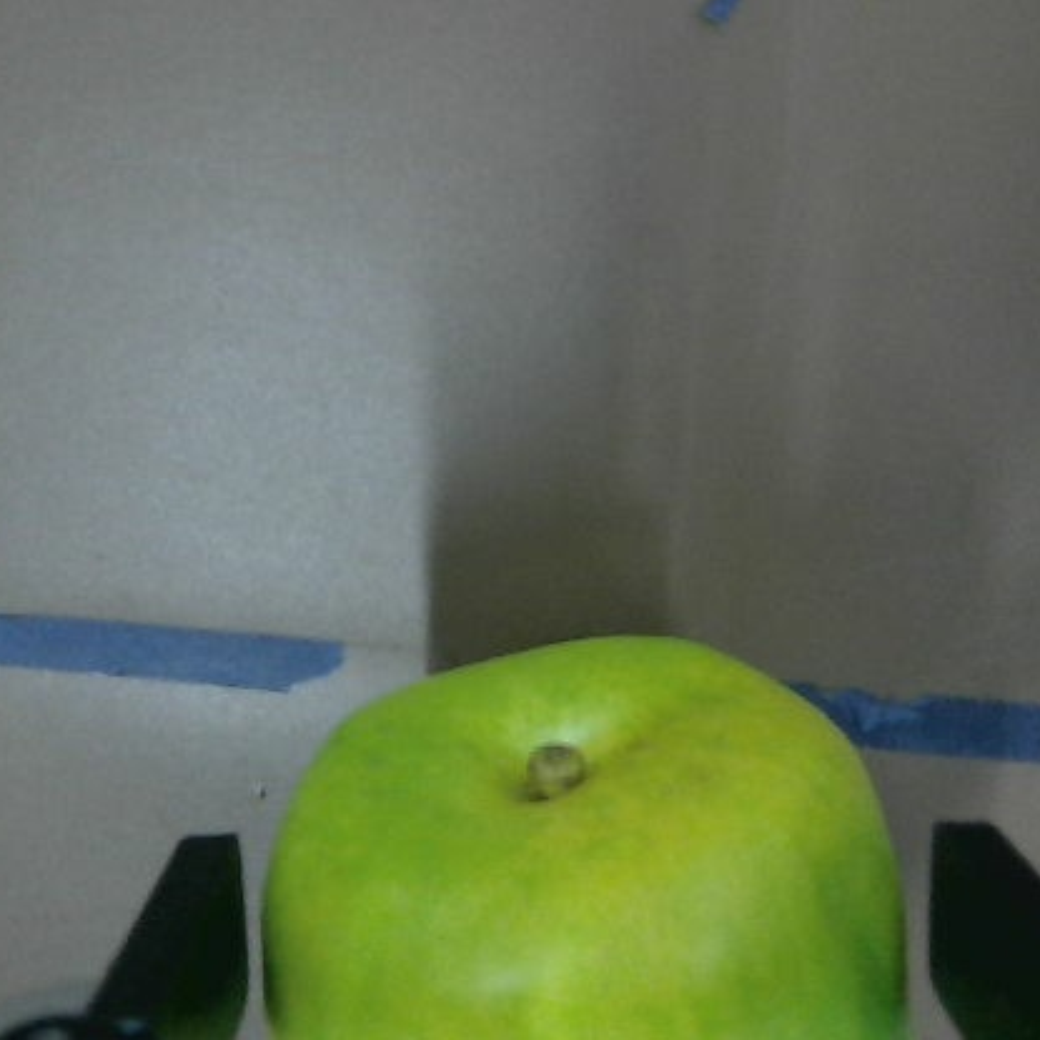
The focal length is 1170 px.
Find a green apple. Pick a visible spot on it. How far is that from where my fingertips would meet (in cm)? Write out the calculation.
Where the fingertips would meet: pixel (579, 858), depth ≈ 16.0 cm
Green apple: pixel (585, 838), depth ≈ 12.3 cm
Ahead = object depth − fingertip depth = 12.3 − 16.0 = -3.7 cm
Right of the fingertips ≈ -0.2 cm
Down from the fingertips ≈ -1.6 cm
Total distance = √(ahead² + right² + down²) = √((-3.7)² + (-0.2)² + (-1.6)²) = 4.0 cm
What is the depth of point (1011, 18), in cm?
14.8
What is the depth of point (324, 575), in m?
0.182
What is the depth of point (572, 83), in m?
0.157
